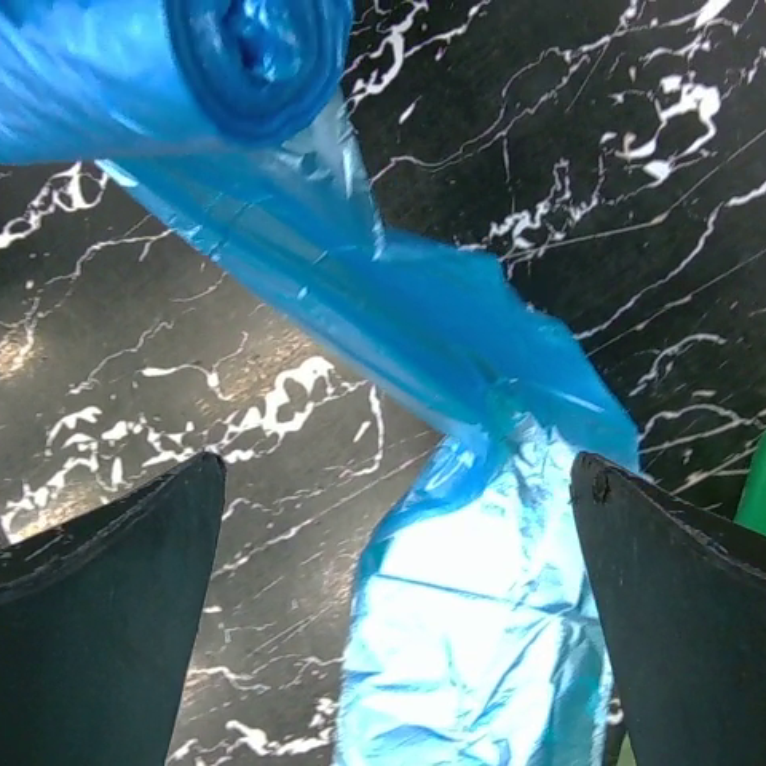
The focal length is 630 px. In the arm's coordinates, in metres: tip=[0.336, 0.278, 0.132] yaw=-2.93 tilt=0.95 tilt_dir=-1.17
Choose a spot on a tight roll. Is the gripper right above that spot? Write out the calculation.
Tight roll: at (58, 80)
Where the gripper would land: (470, 451)
Gap right in the image ≈ -0.028 m
Gap up in the image ≈ 0.060 m
Image right, in the arm's axes = (cos(yaw), sin(yaw)) = (cos(-2.93), sin(-2.93)) = (-0.978, -0.210)
Image up, in the arm's axes = (-sin(yaw), cos(yaw)) = (0.210, -0.978)
Move = gap right × image right + gap up × image up = -0.028 × (-0.978, -0.210) + 0.060 × (0.210, -0.978) = (0.040, -0.053) m
Target = tip + move = (0.336, 0.278) + (0.040, -0.053) = (0.376, 0.225) m
Length of the move = √(0.040² + (-0.053)²) = 0.066 m
Lined up (within 0.02 m)? 0.066 ≥ 0.02, so no
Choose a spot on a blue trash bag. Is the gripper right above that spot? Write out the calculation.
Blue trash bag: at (203, 102)
Where the gripper would land: (470, 451)
Gap right in the image ≈ 0.000 m
Gap up in the image ≈ 0.049 m
Image right, in the arm's axes = (cos(yaw), sin(yaw)) = (cos(-2.93), sin(-2.93)) = (-0.978, -0.210)
Image up, in the arm's axes = (-sin(yaw), cos(yaw)) = (0.210, -0.978)
Move = gap right × image right + gap up × image up = 0.000 × (-0.978, -0.210) + 0.049 × (0.210, -0.978) = (0.010, -0.048) m
Target = tip + move = (0.336, 0.278) + (0.010, -0.048) = (0.346, 0.230) m
Length of the move = √(0.010² + (-0.048)²) = 0.049 m
Lined up (within 0.02 m)? 0.049 ≥ 0.02, so no
